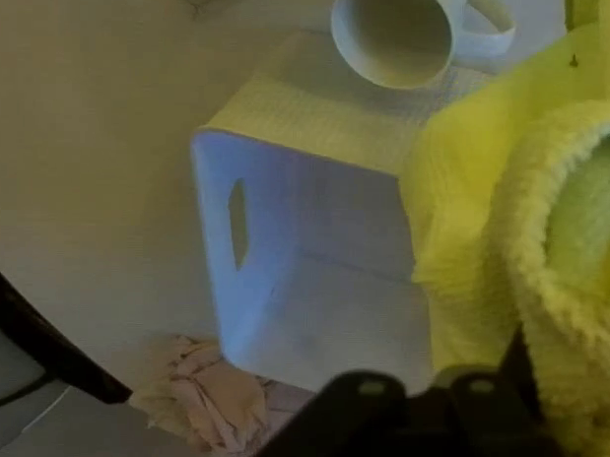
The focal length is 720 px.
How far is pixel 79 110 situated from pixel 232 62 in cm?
20.5

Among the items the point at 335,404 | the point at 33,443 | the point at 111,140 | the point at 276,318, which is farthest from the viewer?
the point at 33,443

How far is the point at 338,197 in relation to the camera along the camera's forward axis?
722 mm

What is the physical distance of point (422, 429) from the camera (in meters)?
0.110

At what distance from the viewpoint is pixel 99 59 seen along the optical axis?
731mm

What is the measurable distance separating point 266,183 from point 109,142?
0.220 meters

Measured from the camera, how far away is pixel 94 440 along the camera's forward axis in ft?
7.803

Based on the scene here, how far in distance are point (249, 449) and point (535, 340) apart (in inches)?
37.76

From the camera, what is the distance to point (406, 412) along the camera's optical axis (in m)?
0.116

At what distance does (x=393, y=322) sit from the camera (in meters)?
0.736

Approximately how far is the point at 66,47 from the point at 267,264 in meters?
0.276

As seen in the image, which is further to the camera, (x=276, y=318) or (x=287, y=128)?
(x=276, y=318)

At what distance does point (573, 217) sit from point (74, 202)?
2.756 feet

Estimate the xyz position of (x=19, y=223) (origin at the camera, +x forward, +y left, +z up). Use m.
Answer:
(0.984, 0.351, 0.005)

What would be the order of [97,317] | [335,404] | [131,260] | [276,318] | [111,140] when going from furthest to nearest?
[97,317] > [131,260] > [111,140] > [276,318] > [335,404]

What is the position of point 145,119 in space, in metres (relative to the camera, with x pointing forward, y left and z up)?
(0.762, 0.155, 0.108)

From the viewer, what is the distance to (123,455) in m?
2.317

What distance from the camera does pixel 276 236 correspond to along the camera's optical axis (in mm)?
732

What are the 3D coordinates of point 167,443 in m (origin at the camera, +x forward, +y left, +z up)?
(2.318, 0.417, -0.667)

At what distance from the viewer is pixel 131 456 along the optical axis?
231.2cm

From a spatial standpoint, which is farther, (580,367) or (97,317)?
(97,317)

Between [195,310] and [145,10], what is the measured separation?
0.432 m

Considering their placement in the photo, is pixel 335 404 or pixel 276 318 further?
pixel 276 318
